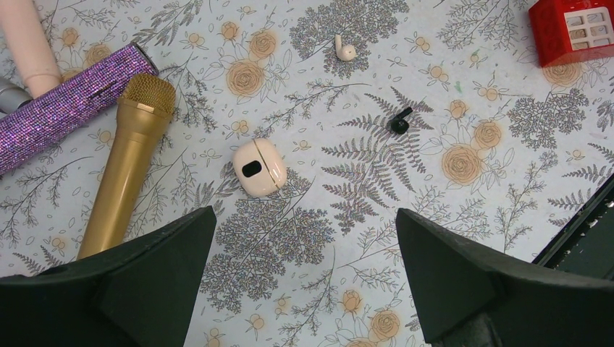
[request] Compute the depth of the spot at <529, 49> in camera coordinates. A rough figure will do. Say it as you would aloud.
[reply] Three hundred twenty millimetres
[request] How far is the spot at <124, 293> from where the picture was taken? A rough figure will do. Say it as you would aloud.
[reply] Seventy-eight millimetres
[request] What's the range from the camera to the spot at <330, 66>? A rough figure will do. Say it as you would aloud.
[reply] Three hundred twenty-three millimetres
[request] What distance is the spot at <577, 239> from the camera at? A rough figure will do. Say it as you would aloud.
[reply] Three hundred one millimetres
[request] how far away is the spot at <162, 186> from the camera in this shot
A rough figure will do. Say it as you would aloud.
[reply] Three hundred fourteen millimetres
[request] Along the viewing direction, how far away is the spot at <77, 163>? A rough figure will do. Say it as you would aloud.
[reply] Three hundred nineteen millimetres
